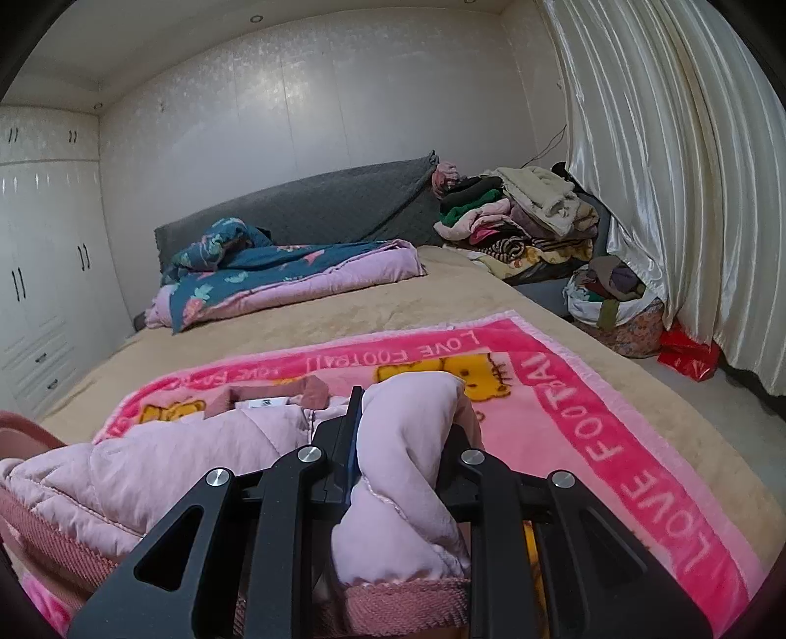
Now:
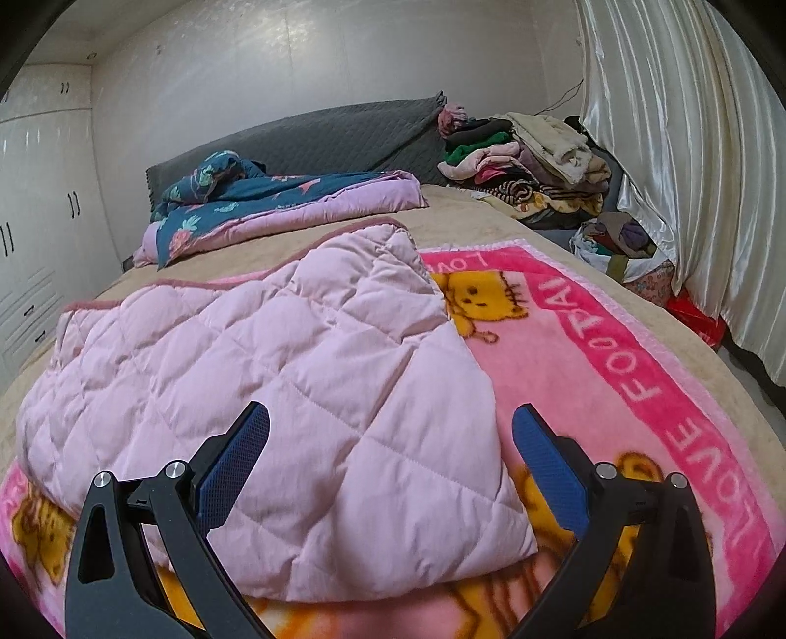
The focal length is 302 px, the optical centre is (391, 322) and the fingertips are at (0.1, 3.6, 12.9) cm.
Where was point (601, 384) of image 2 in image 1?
[568, 449]
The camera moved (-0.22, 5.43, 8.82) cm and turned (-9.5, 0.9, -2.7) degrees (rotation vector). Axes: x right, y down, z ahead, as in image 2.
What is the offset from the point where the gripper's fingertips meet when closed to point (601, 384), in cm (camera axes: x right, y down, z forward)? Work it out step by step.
Match in image 1: (568, 449)
Lens distortion: too large to triangulate
Estimated depth: about 25.1 cm
Right of the camera: about 21.5 cm
Down from the camera: about 6.4 cm
Offset = (right, down, depth) - fingertips = (21.5, 6.4, 25.1) - (0.1, 3.6, 12.9) = (21.4, 2.8, 12.2) cm
If I closed now, would that point be between the fingertips? no
